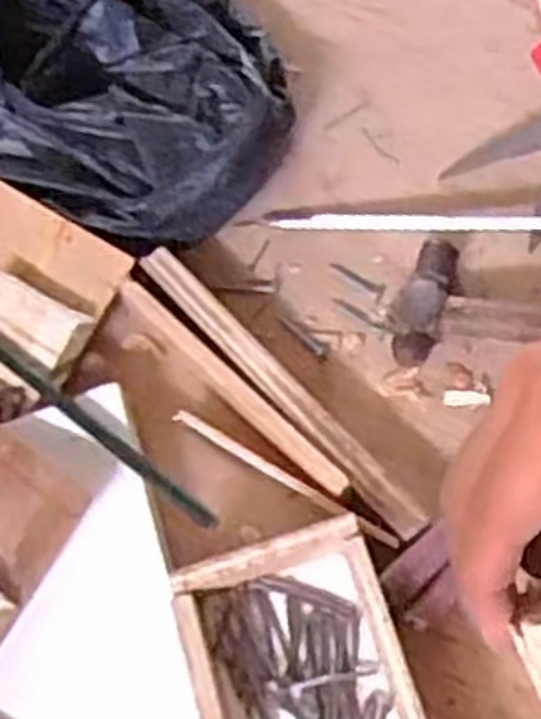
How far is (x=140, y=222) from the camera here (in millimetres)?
499

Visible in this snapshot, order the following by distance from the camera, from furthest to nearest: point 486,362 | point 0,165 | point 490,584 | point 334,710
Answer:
point 0,165
point 486,362
point 334,710
point 490,584

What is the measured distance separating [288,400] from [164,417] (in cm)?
6.6

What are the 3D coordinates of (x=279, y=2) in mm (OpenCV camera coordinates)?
(5, -196, 574)

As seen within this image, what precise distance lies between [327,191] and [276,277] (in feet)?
0.177

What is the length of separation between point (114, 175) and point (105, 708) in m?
0.240

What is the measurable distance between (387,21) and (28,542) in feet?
1.068

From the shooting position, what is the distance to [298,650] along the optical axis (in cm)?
42.2

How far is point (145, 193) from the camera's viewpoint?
0.500 meters

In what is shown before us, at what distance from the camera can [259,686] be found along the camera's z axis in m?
0.419

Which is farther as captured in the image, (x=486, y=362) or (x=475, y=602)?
(x=486, y=362)

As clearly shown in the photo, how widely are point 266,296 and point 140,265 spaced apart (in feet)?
0.201

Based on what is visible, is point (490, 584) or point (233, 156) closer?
point (490, 584)

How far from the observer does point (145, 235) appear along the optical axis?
1.641ft

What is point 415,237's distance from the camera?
49.6cm

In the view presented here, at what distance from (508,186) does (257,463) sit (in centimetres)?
18.3

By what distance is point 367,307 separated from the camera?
0.495m

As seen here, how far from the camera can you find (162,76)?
0.527m

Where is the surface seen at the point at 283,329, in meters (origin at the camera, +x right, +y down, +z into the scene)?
(0.006, -0.014, 0.495)

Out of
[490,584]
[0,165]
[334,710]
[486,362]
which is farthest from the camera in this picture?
[0,165]

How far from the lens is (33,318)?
1.594ft

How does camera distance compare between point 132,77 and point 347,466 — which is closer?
point 347,466

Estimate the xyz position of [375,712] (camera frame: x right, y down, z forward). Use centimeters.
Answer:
(4.0, 13.6, 41.1)
